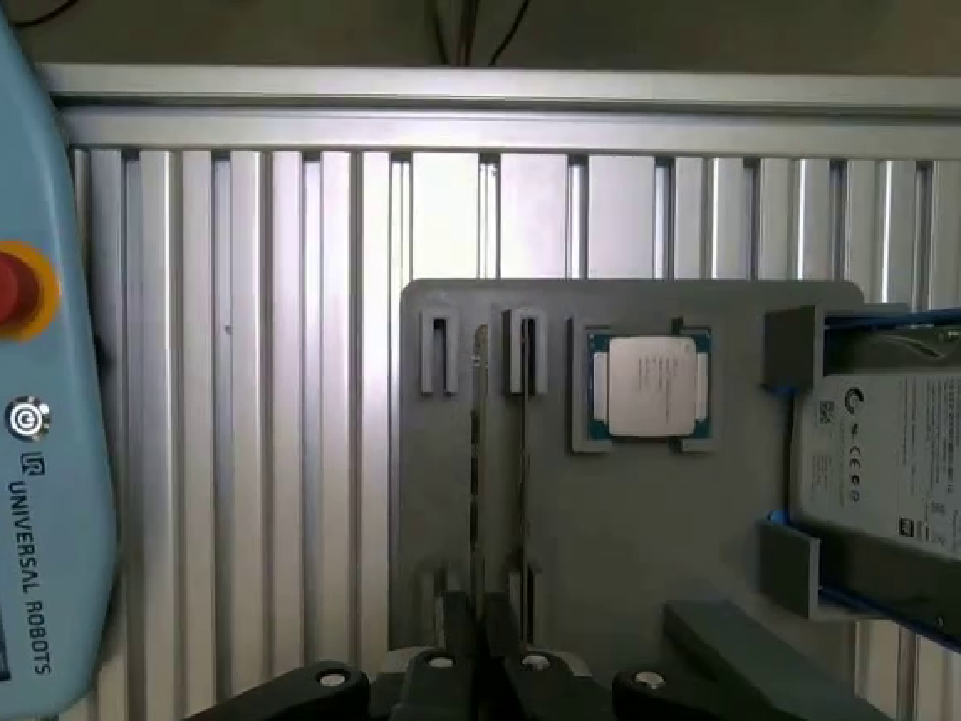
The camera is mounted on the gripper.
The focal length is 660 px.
Prompt: Looking at the picture, what's the actual width of the square silver processor @ [649, 381]? Round it. Write numbers in words.
Response: Five centimetres

Prompt: Any idea how far the square silver processor @ [649, 381] is from the grey parts holder @ [643, 527]? Round it. Write numbers in words.
Response: Seven centimetres

Prompt: From the camera, how far is the grey parts holder @ [643, 527]? Round it. Write numbers in words.
Response: Twenty-nine centimetres

Prompt: Depth reading at the square silver processor @ [649, 381]? Round it. Write numbers in words.
Response: Twenty-eight centimetres

